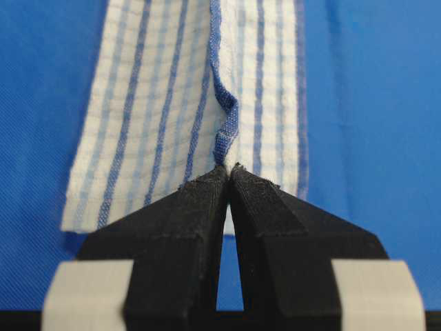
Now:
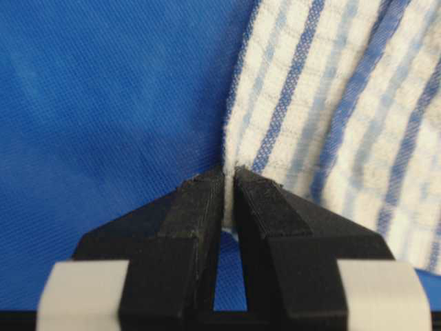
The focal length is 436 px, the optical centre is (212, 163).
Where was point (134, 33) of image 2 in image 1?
[5, 132]
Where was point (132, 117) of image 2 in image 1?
[11, 184]
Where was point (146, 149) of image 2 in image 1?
[24, 203]
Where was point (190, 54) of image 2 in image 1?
[46, 136]
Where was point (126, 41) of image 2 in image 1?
[0, 138]
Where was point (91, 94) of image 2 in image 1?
out of view
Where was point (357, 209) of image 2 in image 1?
hidden
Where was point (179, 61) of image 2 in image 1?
[39, 142]
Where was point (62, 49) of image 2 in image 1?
out of view
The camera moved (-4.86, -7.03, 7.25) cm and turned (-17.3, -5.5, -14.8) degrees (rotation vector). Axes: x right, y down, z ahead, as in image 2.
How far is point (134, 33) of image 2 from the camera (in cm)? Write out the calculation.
Same point in image 1: (5, 132)
Lens distortion: small
Corrected for the turn = (5, 132) rotated by (17.3, 5.5, 14.8) degrees = (71, -53)
Parallax in y = -53 - 33 = -86 px
Pixels from centre = -53 - 163 = -216 px
Depth = (focal length × move down - pixels from centre × move ahead) / parallax = (436 × (-7.03) - (-216) × 7.25) / (-86) = (-3065.08 - (-1566)) / (-86) = -1499.08 / (-86) = 17.4 cm
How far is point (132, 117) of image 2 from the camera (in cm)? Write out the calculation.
Same point in image 1: (11, 184)
Lens distortion: small
Corrected for the turn = (11, 184) rotated by (17.3, 5.5, 14.8) degrees = (70, 5)
Parallax in y = 5 - 117 = -112 px
Pixels from centre = 5 - 163 = -158 px
Depth = (focal length × move down - pixels from centre × move ahead) / parallax = (436 × (-7.03) - (-158) × 7.25) / (-112) = (-3065.08 - (-1145.5)) / (-112) = -1919.58 / (-112) = 17.1 cm
